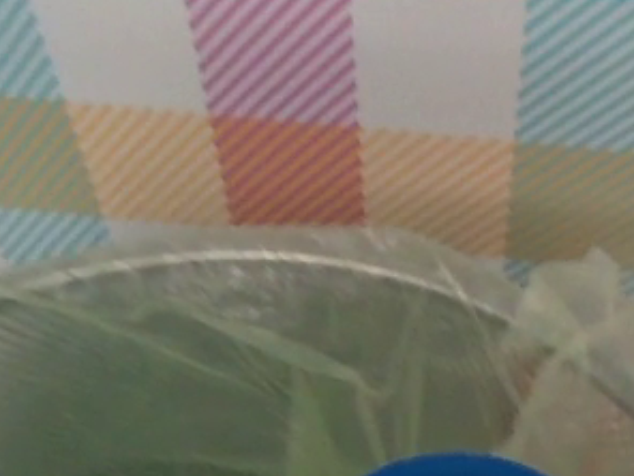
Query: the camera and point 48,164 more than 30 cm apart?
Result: Yep
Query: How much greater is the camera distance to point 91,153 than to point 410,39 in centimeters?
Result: My estimate is 10.7 cm.
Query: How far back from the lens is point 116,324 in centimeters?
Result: Close to 24.0 cm.
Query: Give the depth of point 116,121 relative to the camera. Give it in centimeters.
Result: 52.0 cm, roughly.
